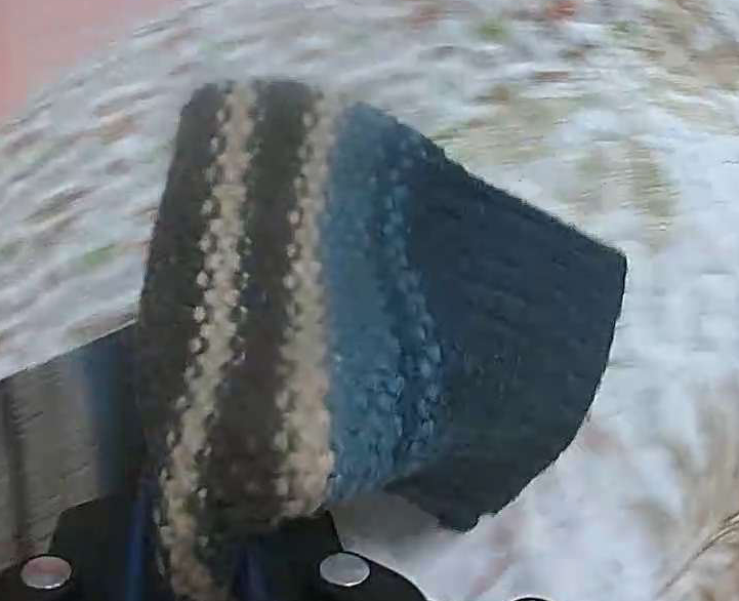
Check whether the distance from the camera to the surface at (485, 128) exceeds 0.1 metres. yes
